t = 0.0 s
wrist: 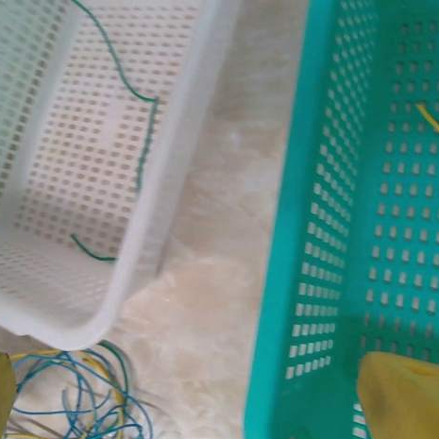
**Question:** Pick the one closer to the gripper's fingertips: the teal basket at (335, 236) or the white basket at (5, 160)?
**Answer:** The teal basket.

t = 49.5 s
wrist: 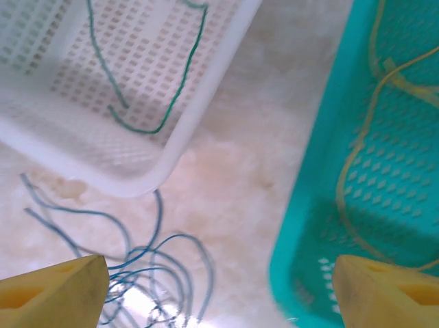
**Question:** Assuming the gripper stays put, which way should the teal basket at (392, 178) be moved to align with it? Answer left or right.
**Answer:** Left.

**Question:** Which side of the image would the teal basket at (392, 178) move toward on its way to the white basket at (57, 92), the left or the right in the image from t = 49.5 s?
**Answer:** Left.

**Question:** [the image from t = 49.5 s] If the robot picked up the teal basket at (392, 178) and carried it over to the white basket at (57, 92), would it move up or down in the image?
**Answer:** Up.

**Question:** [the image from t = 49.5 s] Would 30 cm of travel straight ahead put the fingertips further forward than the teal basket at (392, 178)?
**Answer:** Yes.

